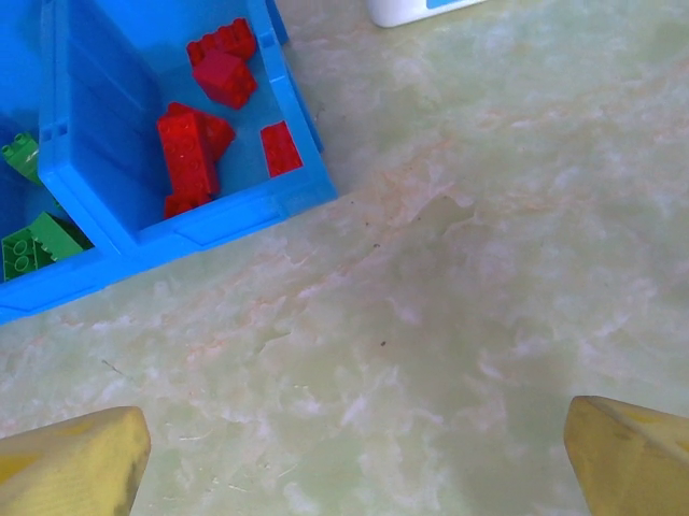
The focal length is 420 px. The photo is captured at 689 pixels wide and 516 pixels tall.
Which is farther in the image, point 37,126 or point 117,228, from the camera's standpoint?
point 37,126

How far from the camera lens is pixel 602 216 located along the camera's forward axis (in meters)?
0.28

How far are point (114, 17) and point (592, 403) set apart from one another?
0.45 metres

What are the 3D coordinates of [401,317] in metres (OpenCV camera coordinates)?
(0.037, 0.040, 0.288)

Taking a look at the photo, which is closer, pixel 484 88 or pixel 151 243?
pixel 151 243

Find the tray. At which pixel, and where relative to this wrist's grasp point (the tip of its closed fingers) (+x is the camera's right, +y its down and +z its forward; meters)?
[226,210], offset (-0.084, -0.069, 0.191)

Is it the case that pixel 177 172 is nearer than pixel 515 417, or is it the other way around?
pixel 515 417

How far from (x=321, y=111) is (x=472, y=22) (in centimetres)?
15.2

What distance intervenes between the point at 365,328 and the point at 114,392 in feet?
0.65

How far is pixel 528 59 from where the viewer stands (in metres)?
0.34

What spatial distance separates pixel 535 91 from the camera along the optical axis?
12.77 inches

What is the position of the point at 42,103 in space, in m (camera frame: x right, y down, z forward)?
(-0.202, -0.103, 0.274)

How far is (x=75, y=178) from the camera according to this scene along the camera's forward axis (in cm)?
25.4

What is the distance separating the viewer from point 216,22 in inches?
15.45

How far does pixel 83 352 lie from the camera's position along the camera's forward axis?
0.33 m

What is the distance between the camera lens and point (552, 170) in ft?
0.98

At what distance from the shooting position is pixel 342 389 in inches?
11.03
